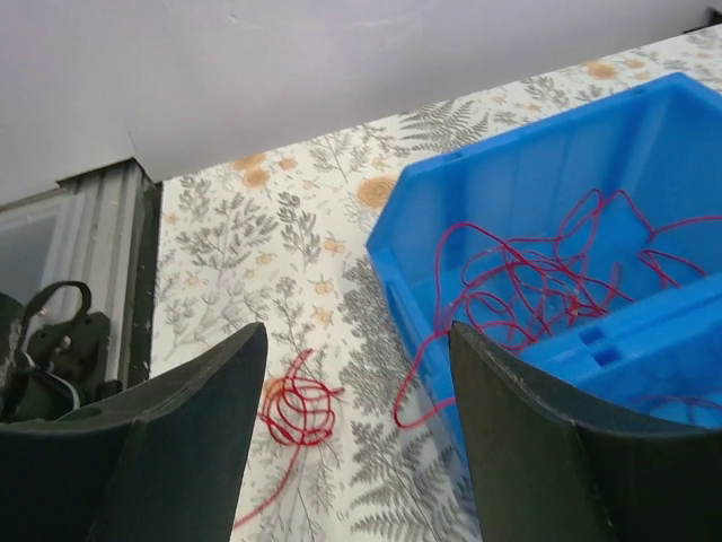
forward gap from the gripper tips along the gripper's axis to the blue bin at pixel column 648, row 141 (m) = 0.201
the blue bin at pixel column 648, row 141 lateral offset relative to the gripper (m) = 0.210 to the right
